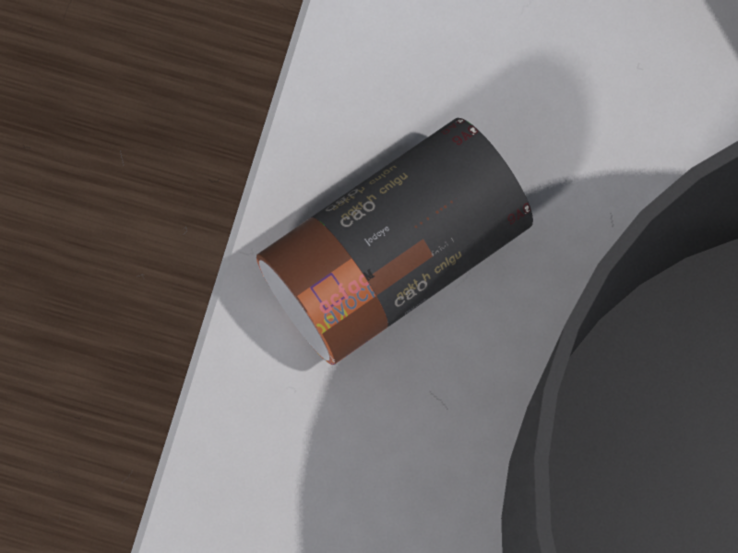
what depth is the battery seen at (396, 240) at

~54.3 cm.

Report the point-to-point distance between the battery seen at (396, 240) and the surface at (42, 402).

~89.3 cm.

Judging from the image, how far is the surface at (84, 400) from the surface at (718, 429)?

~88.4 cm.

what depth is the surface at (718, 429) at

~56.5 cm.

What is the distance between the camera and the surface at (84, 400)?

~140.8 cm.

The surface at (600, 476) is how far from the camera?

~56.1 cm.

